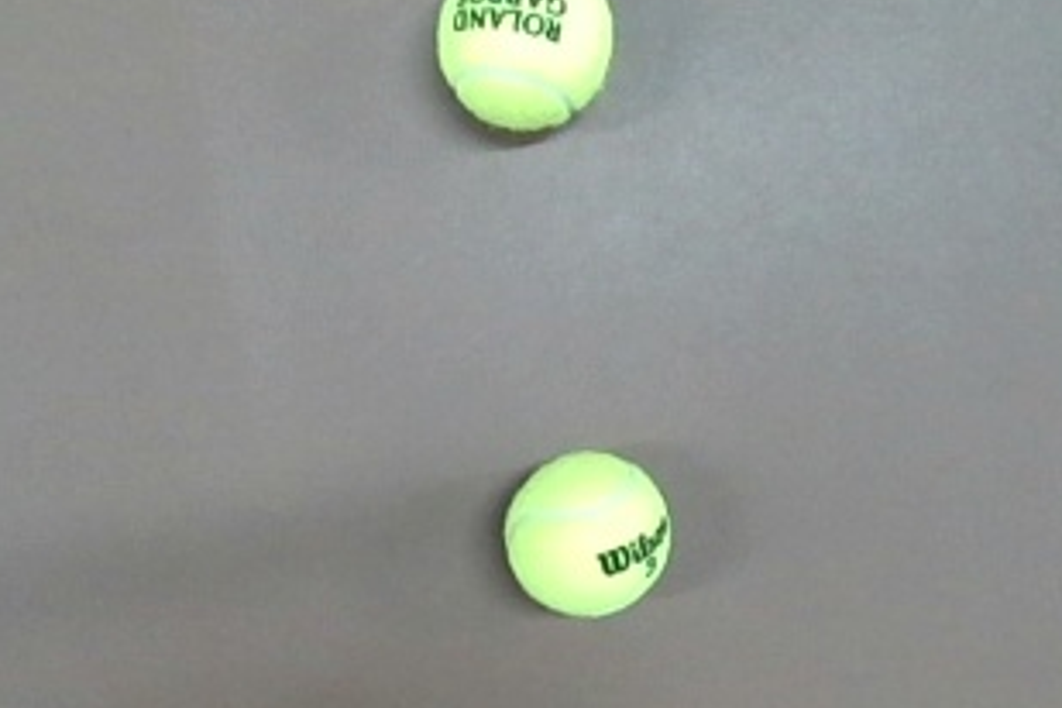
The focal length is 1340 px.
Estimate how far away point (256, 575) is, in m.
0.593
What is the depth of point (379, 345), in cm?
57.2
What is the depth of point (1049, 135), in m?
0.550
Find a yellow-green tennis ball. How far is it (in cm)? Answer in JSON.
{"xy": [524, 36], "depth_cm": 48.8}
